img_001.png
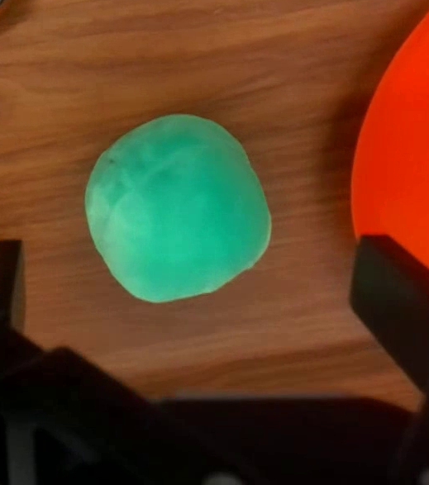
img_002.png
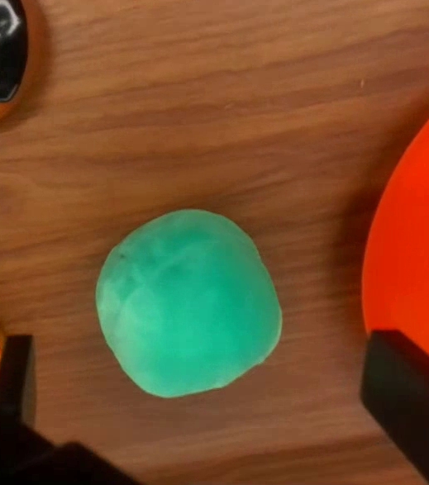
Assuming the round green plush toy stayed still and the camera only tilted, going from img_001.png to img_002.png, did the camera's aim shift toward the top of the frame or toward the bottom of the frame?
toward the top of the frame
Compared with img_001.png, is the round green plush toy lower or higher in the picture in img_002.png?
lower
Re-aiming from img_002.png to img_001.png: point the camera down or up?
down
